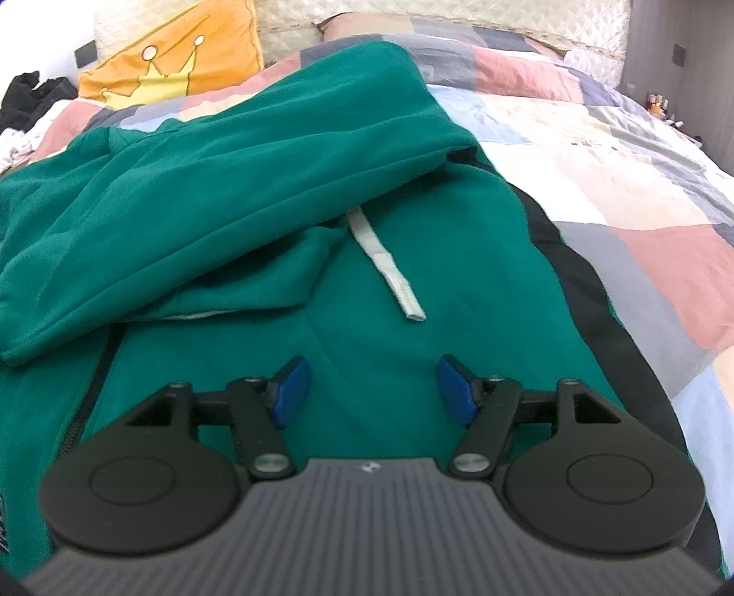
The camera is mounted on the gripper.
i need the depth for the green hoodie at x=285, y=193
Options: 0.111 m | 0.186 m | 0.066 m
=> 0.186 m
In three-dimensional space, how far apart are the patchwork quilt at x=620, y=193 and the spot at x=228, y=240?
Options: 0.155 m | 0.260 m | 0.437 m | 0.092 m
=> 0.437 m
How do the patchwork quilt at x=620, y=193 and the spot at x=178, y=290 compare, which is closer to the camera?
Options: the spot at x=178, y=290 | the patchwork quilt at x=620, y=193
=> the spot at x=178, y=290
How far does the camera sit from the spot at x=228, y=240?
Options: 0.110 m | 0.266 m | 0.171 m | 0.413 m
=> 0.171 m
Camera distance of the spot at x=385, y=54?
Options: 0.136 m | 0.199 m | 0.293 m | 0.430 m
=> 0.293 m
